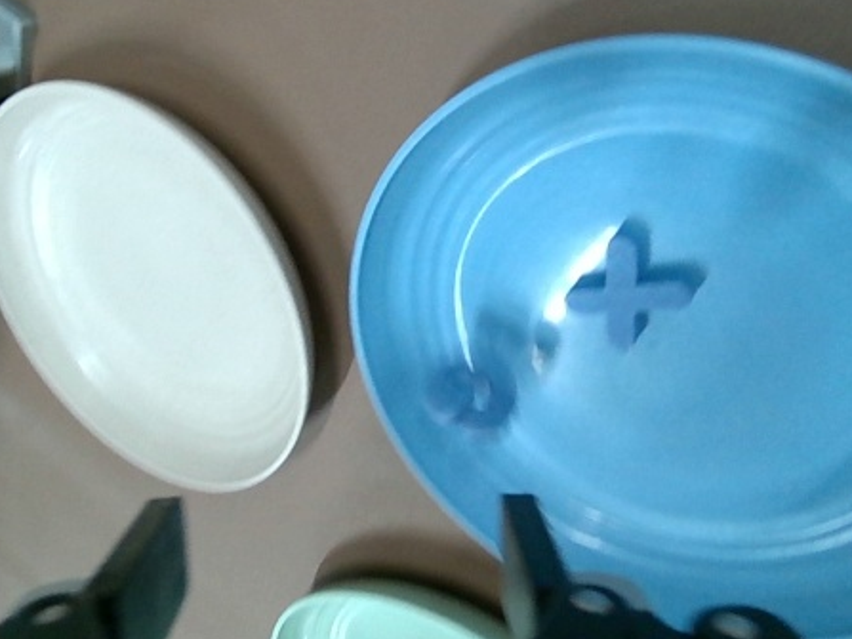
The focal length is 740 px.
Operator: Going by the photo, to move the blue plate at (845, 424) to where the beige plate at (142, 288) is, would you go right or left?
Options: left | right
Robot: left
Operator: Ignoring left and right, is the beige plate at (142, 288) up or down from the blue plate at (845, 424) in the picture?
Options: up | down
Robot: up
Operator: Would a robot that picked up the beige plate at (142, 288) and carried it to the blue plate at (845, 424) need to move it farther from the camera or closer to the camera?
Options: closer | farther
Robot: closer
